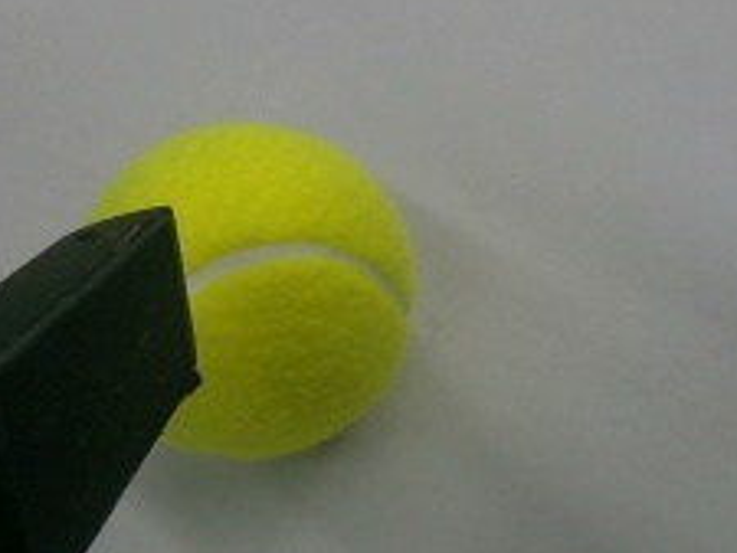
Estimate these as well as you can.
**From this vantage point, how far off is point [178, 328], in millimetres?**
Close to 92 mm.

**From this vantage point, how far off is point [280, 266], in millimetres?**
Close to 120 mm.

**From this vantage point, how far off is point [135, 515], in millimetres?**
Close to 162 mm.

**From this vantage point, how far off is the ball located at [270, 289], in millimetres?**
Close to 119 mm.

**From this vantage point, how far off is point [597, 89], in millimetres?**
Close to 215 mm.

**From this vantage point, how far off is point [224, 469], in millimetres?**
Close to 165 mm.

